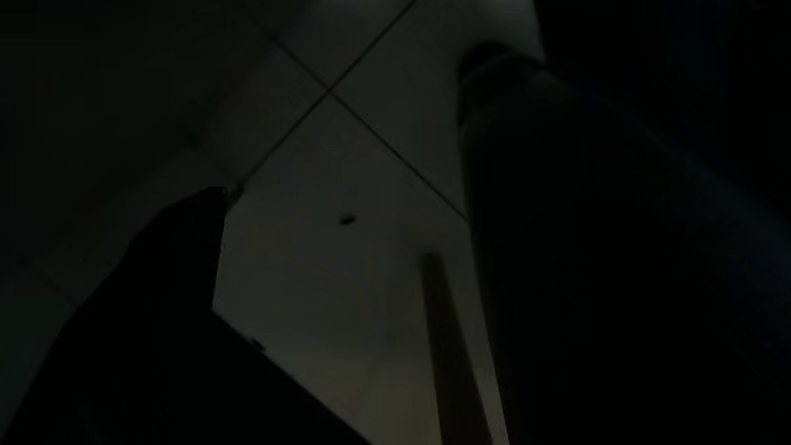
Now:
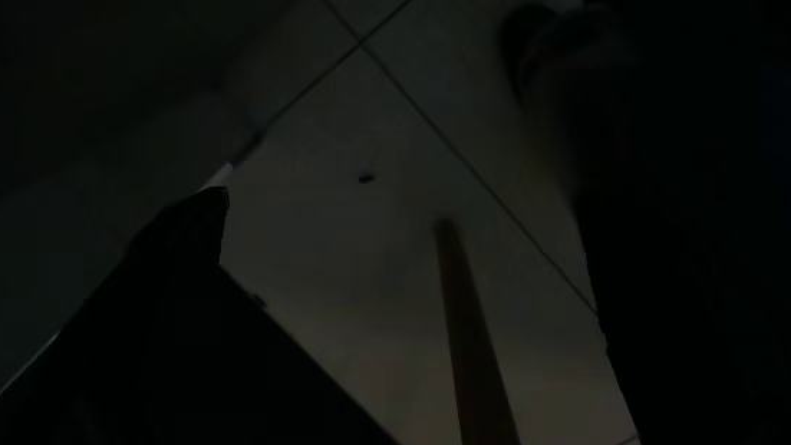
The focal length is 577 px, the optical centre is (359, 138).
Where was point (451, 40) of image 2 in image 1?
[417, 80]
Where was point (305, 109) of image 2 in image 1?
[282, 158]
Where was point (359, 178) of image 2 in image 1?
[341, 221]
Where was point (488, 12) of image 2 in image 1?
[450, 49]
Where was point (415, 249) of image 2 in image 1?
[404, 284]
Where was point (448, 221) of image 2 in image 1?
[434, 255]
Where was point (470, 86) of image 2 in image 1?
[440, 123]
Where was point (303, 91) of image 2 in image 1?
[278, 141]
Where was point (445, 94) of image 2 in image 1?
[417, 132]
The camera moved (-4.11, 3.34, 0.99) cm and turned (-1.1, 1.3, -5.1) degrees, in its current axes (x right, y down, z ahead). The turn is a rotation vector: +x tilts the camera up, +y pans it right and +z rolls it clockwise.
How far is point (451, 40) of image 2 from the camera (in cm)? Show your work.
Same point in image 1: (417, 80)
Lens distortion: small
Without the rotation = (417, 80) rotated by (1.1, -1.3, 5.1) degrees = (409, 74)
Parallax in x = 409 − 451 = -42 px
Pixels from centre = 409 − 359 = 50 px
Depth = (focal length × move right − pixels from centre × move ahead) ÷ parallax = (577 × (-4.11) − 50 × 0.99) ÷ (-42) = (-2371.47 − 49.5) ÷ (-42) = -2420.97 ÷ (-42) = 57.6 cm
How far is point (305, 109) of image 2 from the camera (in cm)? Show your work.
Same point in image 1: (282, 158)
Lens distortion: small
Without the rotation = (282, 158) rotated by (1.1, -1.3, 5.1) degrees = (268, 139)
Parallax in x = 268 − 305 = -37 px
Pixels from centre = 268 − 359 = -91 px
Depth = (focal length × move right − pixels from centre × move ahead) ÷ parallax = (577 × (-4.11) − (-91) × 0.99) ÷ (-37) = (-2371.47 − (-90.09)) ÷ (-37) = -2281.38 ÷ (-37) = 61.7 cm
